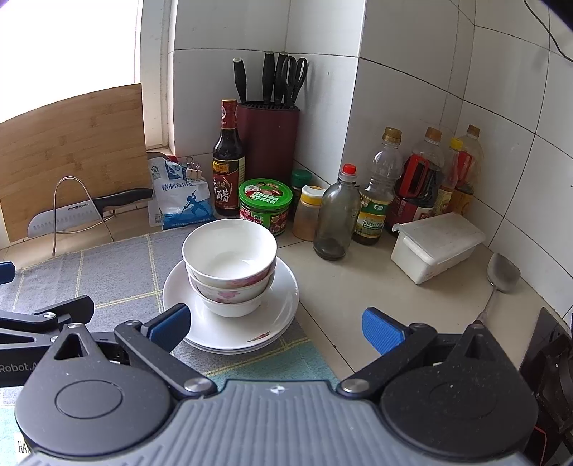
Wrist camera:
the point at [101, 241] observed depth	46cm.
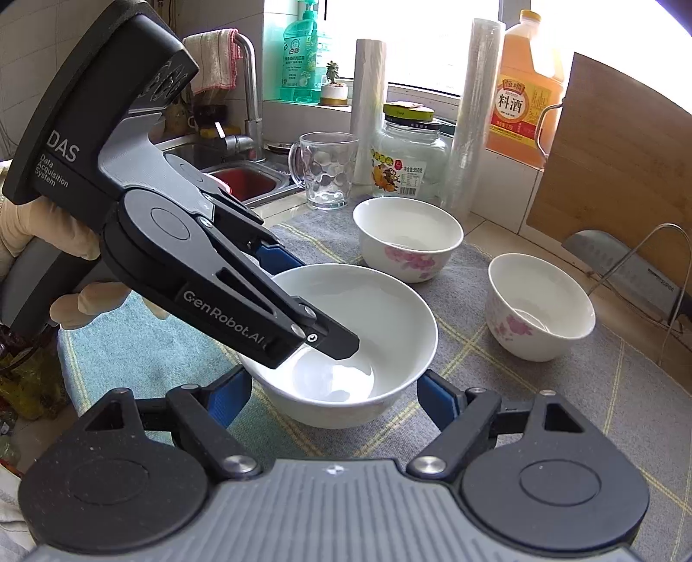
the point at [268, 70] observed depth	65cm.
